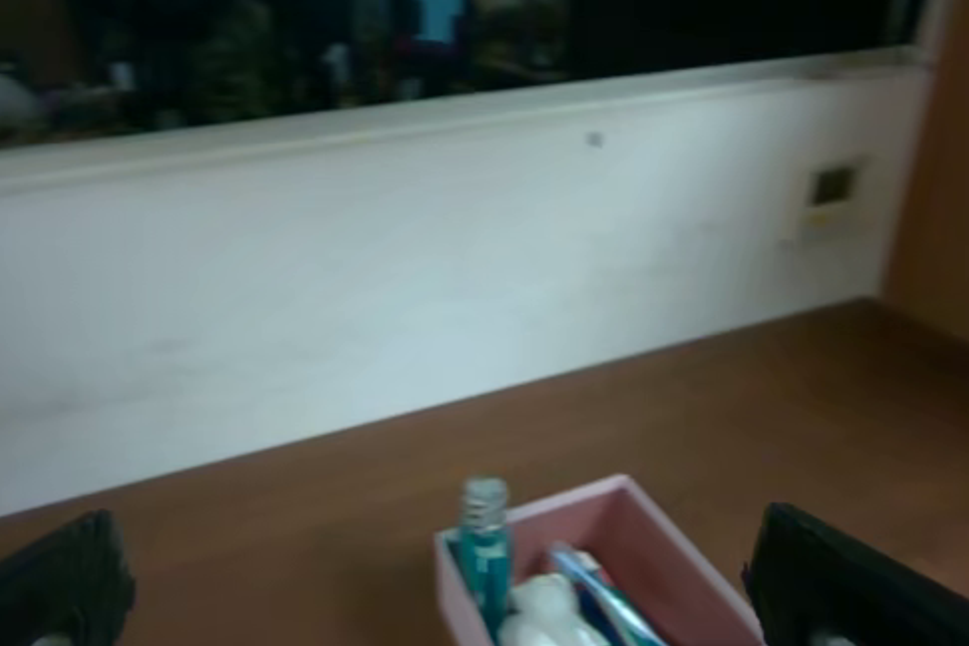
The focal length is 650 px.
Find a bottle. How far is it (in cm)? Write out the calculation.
Pixel: (485, 553)
Edges: (459, 559), (509, 559)
Apparent size = 509 - 459 = 50 px
True size ≈ 4.0 cm
Distance from the camera = focal length × true size / apparent size = 650 × 4.0 / 50 = 52.0 cm
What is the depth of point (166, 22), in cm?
60.3
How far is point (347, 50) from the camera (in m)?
0.672
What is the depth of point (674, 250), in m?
0.908
